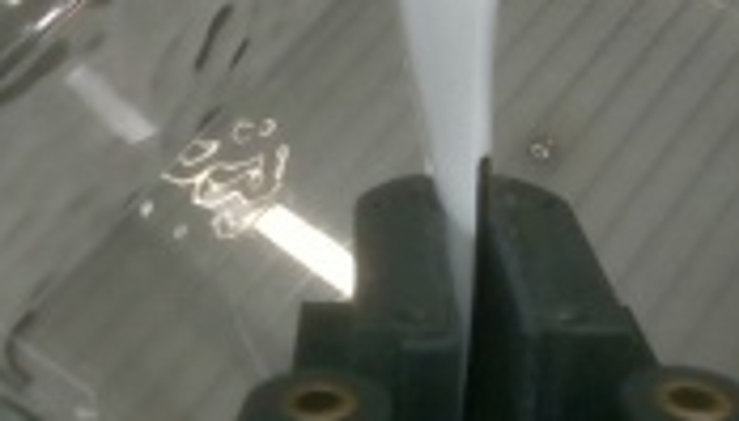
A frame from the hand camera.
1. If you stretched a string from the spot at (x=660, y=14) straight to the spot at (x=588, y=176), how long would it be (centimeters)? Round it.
~6 cm
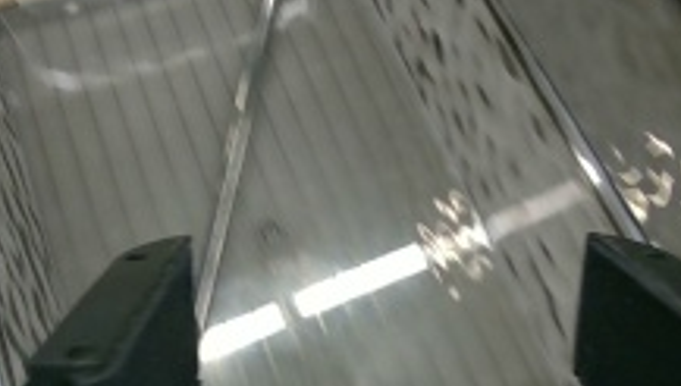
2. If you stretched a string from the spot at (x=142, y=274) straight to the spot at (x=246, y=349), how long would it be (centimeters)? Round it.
~14 cm
